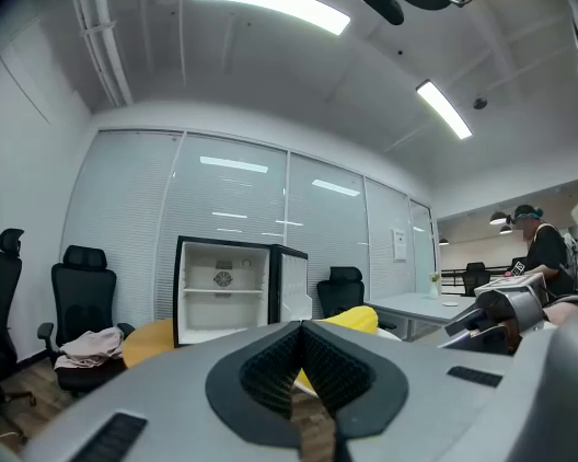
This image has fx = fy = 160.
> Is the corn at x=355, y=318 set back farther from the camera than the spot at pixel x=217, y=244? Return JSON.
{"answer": false}
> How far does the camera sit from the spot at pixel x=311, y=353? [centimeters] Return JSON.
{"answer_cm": 8.6}
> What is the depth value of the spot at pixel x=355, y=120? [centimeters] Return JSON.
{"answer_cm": 239.5}
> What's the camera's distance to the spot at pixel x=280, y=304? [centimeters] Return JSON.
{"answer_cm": 66.8}
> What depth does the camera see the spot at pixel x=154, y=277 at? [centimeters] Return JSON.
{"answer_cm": 104.1}
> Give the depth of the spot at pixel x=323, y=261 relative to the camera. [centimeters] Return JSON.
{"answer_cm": 158.4}
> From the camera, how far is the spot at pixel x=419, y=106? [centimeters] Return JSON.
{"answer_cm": 203.0}
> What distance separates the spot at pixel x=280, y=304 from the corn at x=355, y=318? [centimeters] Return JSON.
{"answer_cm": 55.0}
